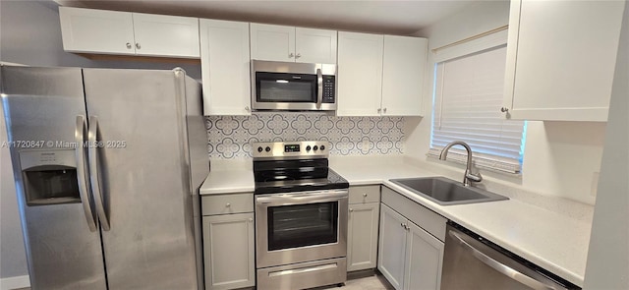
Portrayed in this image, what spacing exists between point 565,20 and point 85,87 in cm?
236

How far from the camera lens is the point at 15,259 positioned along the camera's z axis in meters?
2.16

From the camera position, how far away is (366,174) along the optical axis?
2.33 m

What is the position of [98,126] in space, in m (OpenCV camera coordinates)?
(-1.20, -0.10, 1.44)

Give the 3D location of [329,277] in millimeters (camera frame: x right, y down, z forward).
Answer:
(124, 1082, 2107)

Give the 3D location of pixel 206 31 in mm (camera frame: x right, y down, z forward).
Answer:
(-835, -877, 2006)

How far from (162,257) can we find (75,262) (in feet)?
1.54

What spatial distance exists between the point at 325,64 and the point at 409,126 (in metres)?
1.20

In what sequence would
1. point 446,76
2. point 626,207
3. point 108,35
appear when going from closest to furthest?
point 626,207 → point 108,35 → point 446,76

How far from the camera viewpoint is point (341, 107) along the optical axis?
7.70 ft

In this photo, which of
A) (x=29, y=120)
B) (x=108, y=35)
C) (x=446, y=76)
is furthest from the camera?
(x=446, y=76)

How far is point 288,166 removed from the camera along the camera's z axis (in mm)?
2398

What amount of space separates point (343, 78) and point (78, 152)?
1899 mm

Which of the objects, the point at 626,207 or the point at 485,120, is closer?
the point at 626,207

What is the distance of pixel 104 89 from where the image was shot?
4.67ft

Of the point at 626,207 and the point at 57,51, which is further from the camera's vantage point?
the point at 57,51

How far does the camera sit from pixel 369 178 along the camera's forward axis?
2.18m

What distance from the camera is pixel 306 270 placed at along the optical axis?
6.73 feet

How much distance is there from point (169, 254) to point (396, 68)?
234 cm

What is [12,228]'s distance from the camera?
214 cm

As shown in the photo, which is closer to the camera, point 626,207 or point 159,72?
point 626,207

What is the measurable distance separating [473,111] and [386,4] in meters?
1.07

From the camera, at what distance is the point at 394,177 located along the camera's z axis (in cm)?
221
